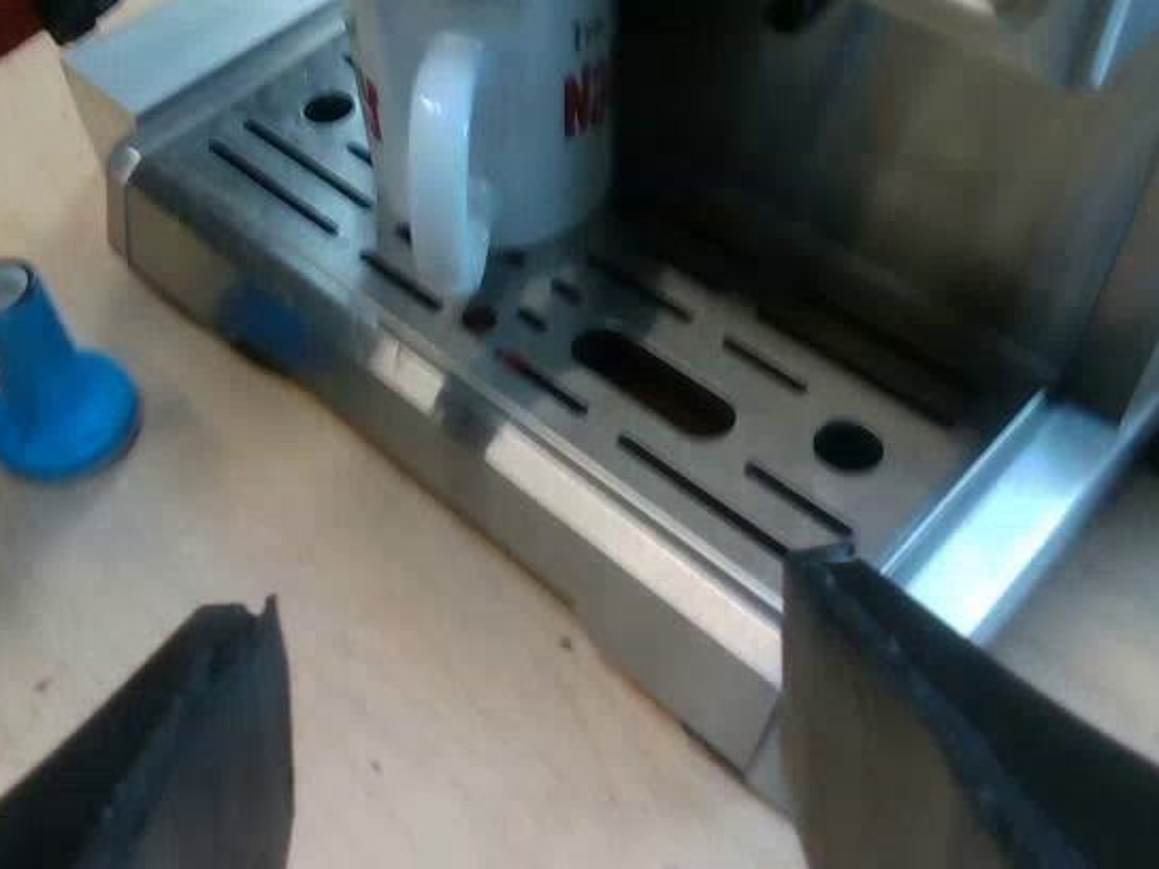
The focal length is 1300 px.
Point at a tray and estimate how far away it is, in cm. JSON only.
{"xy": [508, 444], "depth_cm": 36.9}
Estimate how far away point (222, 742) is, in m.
0.10
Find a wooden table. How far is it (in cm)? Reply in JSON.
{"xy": [18, 657], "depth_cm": 39.5}
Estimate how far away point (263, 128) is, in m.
0.46
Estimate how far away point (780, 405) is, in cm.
36.9
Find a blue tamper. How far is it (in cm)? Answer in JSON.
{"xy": [43, 380], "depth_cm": 41.5}
